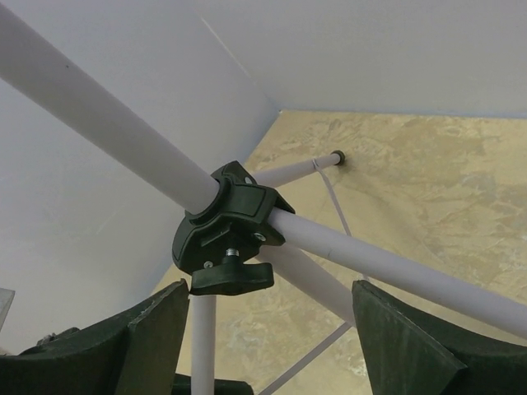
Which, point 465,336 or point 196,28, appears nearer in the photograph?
point 465,336

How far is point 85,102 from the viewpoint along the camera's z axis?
12.4 cm

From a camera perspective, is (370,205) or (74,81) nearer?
(74,81)

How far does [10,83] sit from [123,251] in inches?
19.58

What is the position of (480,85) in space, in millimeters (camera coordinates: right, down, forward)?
(214, -111, 344)

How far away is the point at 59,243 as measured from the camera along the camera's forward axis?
523 mm

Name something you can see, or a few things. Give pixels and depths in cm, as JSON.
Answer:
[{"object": "knob", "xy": [230, 278], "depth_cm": 15.2}]

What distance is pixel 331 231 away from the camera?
150mm

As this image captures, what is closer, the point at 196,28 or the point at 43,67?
the point at 43,67

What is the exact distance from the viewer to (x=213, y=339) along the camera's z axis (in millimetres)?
192

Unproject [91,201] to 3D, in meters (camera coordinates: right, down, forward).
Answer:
(-0.255, 0.007, 0.536)

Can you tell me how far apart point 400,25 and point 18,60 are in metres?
0.342

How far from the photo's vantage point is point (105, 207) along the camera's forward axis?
0.549 meters

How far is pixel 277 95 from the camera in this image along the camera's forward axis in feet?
2.084

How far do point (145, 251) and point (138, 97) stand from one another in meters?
0.246

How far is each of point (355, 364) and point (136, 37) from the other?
508 millimetres

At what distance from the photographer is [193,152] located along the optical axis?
0.605 meters

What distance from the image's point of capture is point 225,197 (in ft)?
0.523
